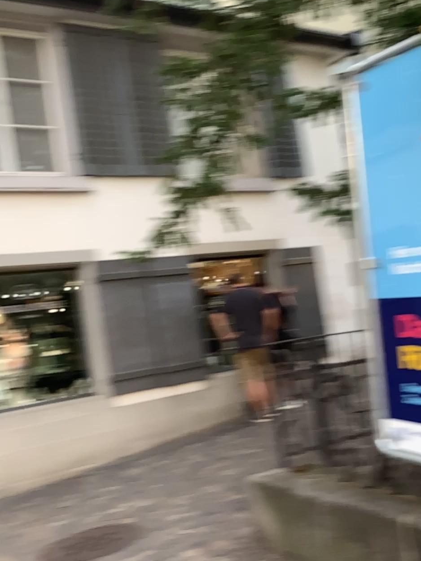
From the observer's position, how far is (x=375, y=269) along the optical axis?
7.54ft

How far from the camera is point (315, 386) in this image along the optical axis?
13.6 ft

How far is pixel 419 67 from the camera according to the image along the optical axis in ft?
6.79

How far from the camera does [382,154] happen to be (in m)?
2.23

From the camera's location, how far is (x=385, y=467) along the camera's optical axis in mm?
3717

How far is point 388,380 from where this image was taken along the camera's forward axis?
2.30m

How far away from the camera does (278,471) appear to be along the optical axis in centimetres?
463

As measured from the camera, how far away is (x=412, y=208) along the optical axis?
2.13 meters

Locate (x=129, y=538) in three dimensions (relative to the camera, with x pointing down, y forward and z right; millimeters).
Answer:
(1716, 4795, -535)

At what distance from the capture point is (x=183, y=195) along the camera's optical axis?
132 inches
